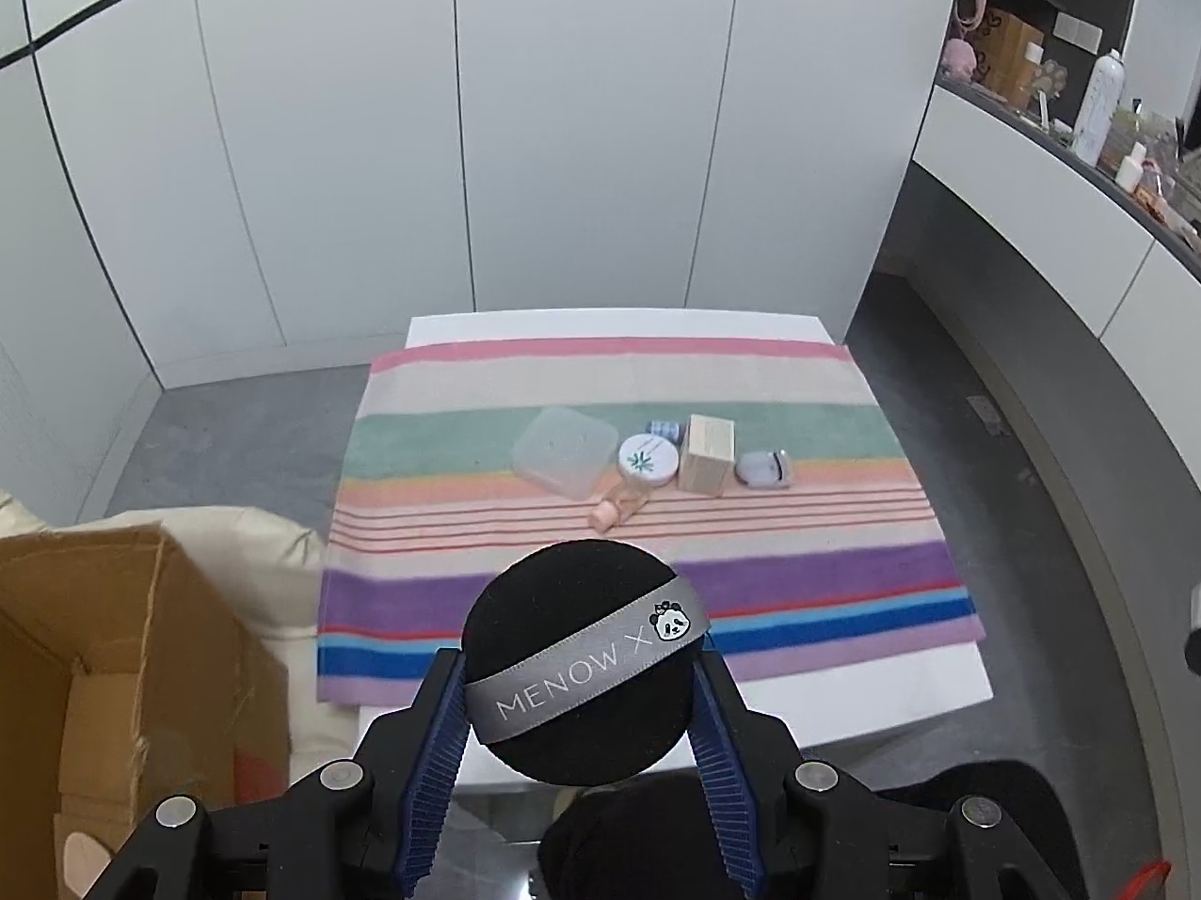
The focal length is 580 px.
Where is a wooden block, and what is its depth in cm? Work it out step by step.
Pixel: (708, 456)
Edges: (702, 494), (713, 416)
Span in the image = √((713 − 702)² + (494 − 416)²) = 79 px
Real span ≈ 7.1 cm
Distance from the camera = focal length × real span ÷ span in the image = 580 × 7.1 ÷ 79 = 52.1 cm
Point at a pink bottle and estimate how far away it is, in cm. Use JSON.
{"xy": [613, 509], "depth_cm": 48.4}
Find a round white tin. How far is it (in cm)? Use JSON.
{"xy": [648, 456], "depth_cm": 53.0}
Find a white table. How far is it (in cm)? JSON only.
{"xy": [860, 713], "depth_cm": 40.8}
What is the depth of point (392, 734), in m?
0.09
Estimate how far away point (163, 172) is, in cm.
78.6
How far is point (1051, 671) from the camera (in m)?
0.88
